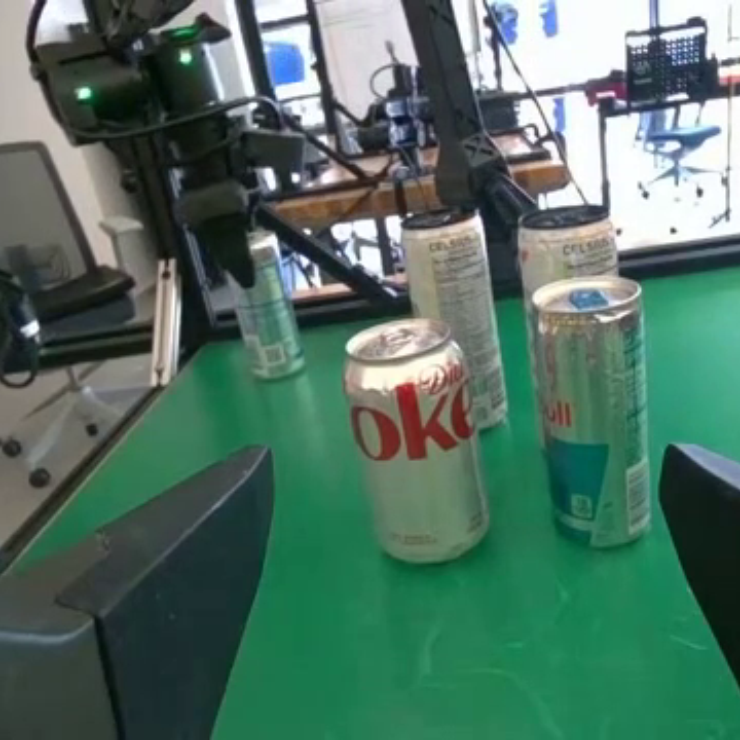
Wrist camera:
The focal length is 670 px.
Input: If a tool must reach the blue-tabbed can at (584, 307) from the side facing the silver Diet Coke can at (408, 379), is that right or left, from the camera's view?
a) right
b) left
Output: b
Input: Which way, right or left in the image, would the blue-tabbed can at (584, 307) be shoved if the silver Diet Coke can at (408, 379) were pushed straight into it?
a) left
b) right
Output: b
